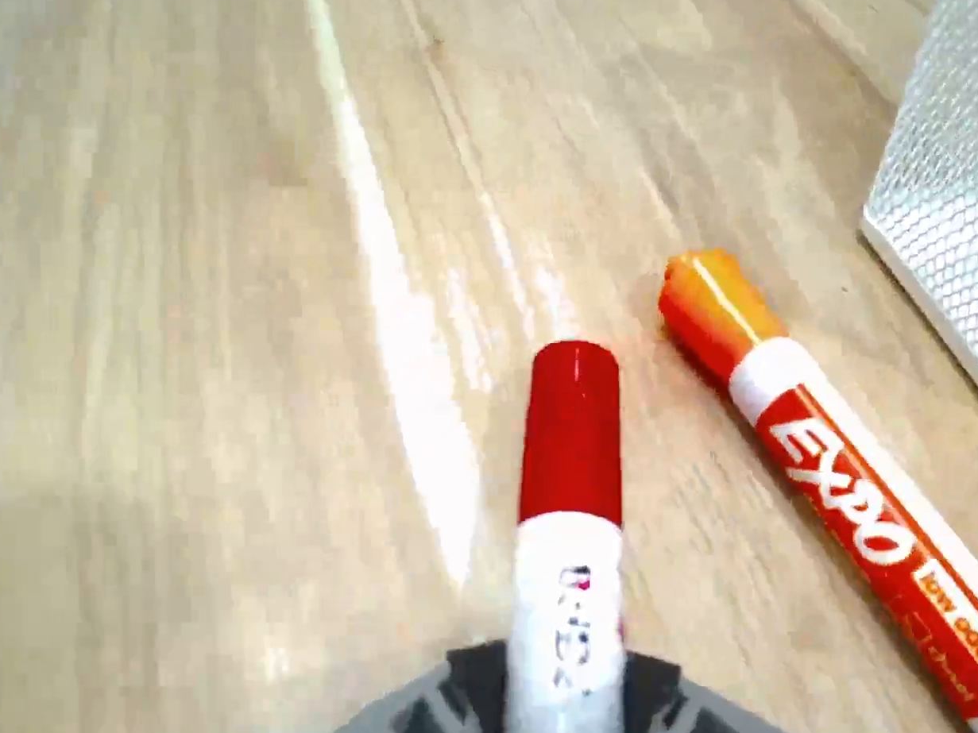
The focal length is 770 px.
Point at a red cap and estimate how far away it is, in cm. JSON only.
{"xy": [570, 472], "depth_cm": 12.1}
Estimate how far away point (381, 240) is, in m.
0.170
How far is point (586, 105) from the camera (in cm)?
20.4
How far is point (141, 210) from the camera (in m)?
0.167
